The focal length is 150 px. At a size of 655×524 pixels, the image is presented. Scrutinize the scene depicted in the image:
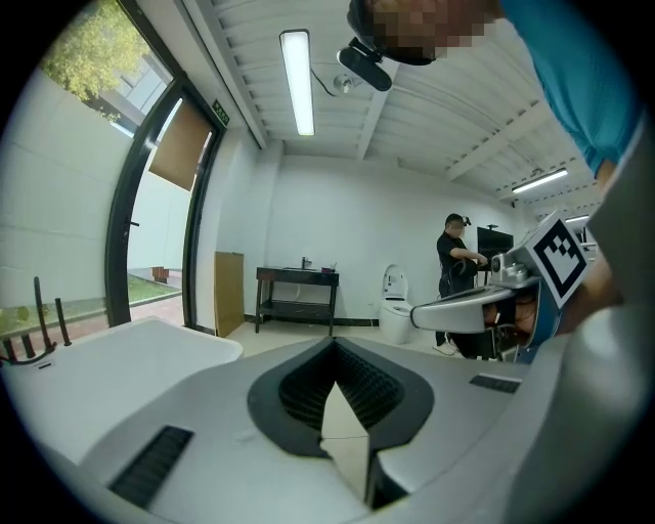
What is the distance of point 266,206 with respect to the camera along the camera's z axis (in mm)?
2023

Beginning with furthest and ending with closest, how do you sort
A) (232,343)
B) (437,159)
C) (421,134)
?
(437,159) > (421,134) > (232,343)

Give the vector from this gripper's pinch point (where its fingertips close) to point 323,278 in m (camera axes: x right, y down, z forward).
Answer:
(-0.091, 0.177, 1.632)

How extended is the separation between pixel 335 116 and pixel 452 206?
246.3 cm

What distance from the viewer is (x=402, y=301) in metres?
2.019

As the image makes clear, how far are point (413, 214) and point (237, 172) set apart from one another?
2615 mm

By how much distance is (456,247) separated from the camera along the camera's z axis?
1.231 meters

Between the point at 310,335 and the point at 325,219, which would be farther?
the point at 325,219

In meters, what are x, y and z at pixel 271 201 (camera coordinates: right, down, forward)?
(-0.866, -0.841, 2.090)

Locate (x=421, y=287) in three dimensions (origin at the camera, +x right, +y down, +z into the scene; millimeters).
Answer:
(1457, 462, 2275)

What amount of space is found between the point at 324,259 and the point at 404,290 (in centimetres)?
126.1

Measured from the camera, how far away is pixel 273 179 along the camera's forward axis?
2.037 meters

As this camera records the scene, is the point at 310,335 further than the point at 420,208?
No

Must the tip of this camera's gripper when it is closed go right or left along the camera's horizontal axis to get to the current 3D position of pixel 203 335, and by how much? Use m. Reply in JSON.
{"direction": "left", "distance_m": 0.661}

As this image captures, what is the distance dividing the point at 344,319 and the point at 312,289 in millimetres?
674

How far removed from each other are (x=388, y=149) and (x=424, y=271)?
2.085m

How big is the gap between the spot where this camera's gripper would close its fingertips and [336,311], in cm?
224.9

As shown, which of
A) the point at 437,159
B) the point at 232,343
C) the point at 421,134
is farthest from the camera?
the point at 437,159

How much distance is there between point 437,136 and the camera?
63.66 inches

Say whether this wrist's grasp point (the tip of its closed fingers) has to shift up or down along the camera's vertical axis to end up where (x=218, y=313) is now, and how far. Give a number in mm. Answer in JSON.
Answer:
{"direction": "down", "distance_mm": 551}

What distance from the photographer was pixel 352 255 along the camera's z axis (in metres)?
2.243

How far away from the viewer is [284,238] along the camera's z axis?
2210mm

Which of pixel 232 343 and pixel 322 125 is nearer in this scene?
pixel 232 343

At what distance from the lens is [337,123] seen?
67.39 inches

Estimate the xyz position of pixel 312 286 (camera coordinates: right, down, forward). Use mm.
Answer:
(-267, 396, 2192)

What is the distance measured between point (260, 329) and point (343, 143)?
9.897 ft

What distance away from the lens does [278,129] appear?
1.823m
